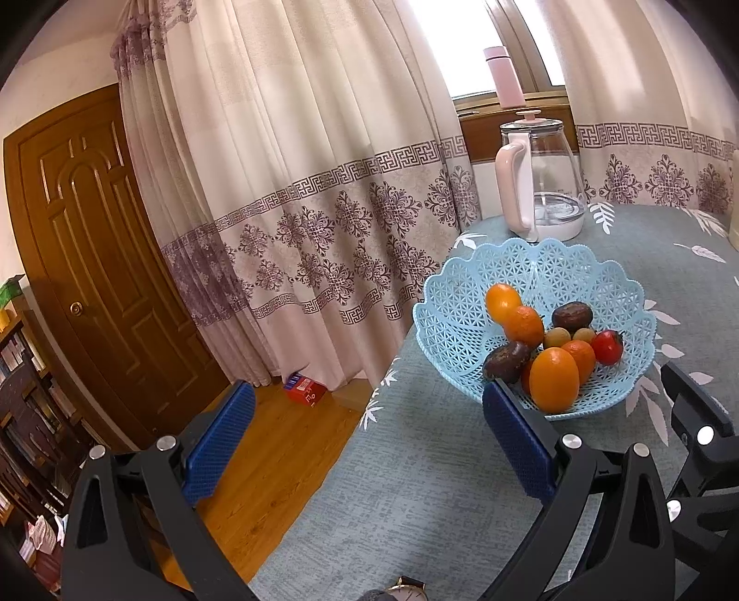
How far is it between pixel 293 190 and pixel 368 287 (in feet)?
1.148

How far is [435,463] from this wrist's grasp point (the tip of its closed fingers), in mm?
96

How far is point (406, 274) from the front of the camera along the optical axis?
75.3 cm

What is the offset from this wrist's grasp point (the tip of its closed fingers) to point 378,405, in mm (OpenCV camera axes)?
(10, 53, 104)

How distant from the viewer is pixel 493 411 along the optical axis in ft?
0.321

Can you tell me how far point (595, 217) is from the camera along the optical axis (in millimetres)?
374

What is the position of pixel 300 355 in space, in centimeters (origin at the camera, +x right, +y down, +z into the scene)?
(-30.4, 24.0, 127.4)

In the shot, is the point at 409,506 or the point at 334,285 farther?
the point at 334,285

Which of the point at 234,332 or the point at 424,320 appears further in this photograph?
the point at 234,332

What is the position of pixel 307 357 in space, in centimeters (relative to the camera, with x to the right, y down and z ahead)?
(-26.4, 24.4, 124.1)

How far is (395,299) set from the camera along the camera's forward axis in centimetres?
79.4

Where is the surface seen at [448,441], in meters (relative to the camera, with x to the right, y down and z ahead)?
(0.059, 0.099, 0.181)

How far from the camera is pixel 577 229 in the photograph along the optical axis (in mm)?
355

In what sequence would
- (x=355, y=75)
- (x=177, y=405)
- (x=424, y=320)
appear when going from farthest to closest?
(x=177, y=405) > (x=355, y=75) > (x=424, y=320)

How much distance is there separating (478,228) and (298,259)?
2.066 feet

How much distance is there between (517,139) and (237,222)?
3.236 feet

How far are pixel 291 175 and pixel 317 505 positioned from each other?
71.9cm

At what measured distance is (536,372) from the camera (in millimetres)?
157

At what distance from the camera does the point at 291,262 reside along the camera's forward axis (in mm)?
945

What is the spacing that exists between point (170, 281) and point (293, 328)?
0.834 metres

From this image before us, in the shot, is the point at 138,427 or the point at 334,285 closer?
the point at 334,285

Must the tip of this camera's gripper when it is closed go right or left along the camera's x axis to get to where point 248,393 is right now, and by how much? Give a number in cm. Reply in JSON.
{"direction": "left", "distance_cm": 4.7}

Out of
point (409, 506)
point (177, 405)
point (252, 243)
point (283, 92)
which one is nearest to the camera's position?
point (409, 506)

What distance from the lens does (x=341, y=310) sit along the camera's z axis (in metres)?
0.856

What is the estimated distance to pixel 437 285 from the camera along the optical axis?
0.268 metres

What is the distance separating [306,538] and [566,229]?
49.6cm

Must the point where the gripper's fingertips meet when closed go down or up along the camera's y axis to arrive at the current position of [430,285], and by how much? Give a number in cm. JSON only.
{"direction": "up", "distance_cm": 5.2}
